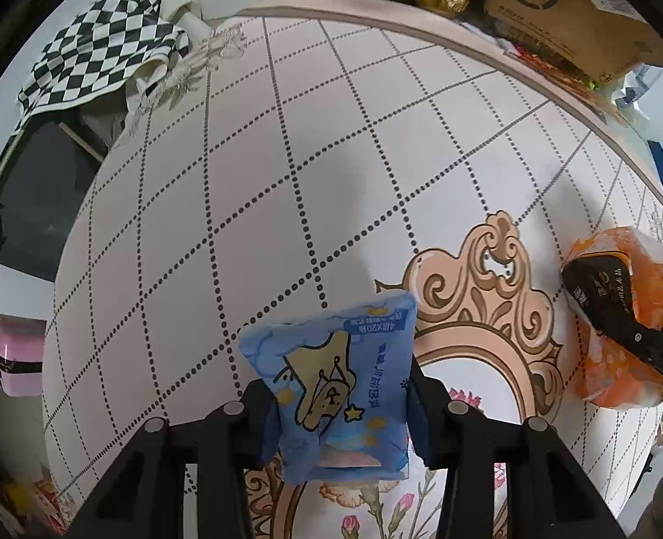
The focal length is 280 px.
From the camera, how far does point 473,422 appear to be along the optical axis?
0.063m

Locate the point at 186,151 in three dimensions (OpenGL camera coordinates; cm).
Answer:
(-13.2, 10.8, -21.2)

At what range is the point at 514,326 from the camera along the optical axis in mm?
172

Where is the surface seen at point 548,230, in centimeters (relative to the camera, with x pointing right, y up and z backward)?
(19.3, 3.8, -19.2)

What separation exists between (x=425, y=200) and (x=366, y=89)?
13.4cm

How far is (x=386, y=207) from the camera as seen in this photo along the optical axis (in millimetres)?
196

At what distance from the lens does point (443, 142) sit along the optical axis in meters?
0.214

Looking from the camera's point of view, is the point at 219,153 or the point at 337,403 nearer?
the point at 337,403

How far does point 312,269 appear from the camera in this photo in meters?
0.185

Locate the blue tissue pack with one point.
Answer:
(338,396)

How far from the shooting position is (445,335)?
0.561 ft

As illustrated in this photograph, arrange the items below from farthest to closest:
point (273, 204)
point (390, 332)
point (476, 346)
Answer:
point (273, 204) > point (476, 346) > point (390, 332)

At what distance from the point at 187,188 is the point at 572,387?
1.210 feet

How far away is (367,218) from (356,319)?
0.396 feet

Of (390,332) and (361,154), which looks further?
(361,154)

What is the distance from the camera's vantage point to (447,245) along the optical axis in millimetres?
187

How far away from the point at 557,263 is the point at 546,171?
104 mm

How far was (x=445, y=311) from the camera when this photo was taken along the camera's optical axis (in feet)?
0.574
